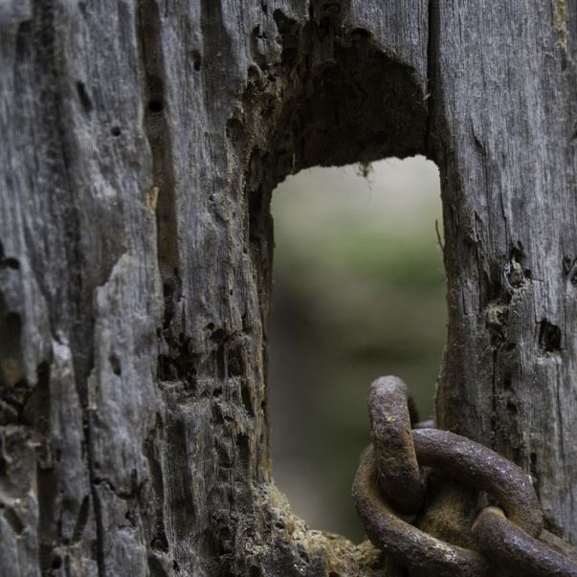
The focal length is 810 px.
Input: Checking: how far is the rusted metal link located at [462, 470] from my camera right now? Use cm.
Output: Approx. 21.0 cm
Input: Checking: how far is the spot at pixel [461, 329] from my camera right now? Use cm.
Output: Approx. 22.8 cm
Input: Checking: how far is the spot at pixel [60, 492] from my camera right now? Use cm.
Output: Approx. 20.5 cm
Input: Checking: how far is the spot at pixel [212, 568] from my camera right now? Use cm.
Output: Approx. 21.9 cm
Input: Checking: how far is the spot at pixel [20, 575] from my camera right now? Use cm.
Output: Approx. 20.2 cm
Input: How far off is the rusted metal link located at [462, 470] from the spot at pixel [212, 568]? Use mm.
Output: Approx. 73 mm
